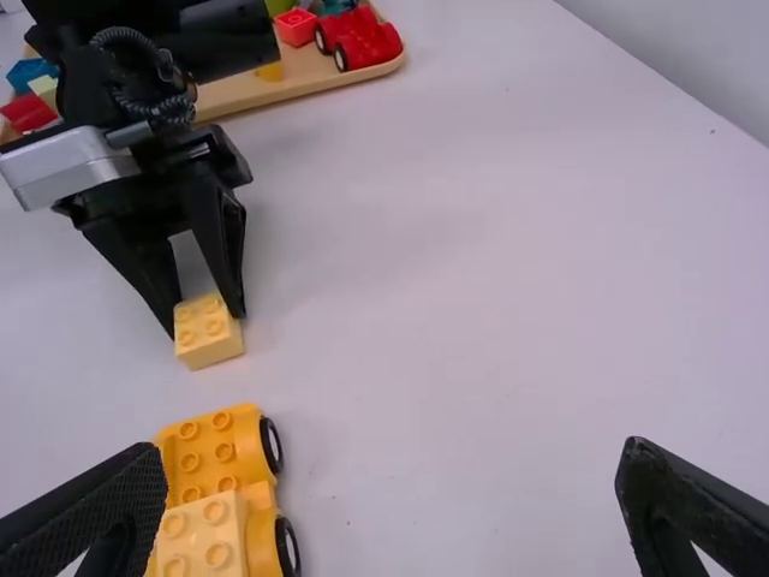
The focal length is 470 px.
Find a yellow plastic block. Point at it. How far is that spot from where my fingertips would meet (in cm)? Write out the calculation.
Where the fingertips would meet: pixel (389, 466), depth: about 9.5 cm
Yellow plastic block: pixel (207, 335), depth: about 26.3 cm
Ahead = object depth - fingertip depth = 26.3 - 9.5 = 16.8 cm
Right of the fingertips: about -10.1 cm
Down from the fingertips: about -1.1 cm
Straight-line distance = sqrt(ahead^2 + right^2 + down^2) = sqrt(16.8^2 + (-10.1)^2 + (-1.1)^2) = 19.6 cm
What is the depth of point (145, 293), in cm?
26.3
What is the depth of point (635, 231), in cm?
31.1
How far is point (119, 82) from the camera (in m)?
0.207
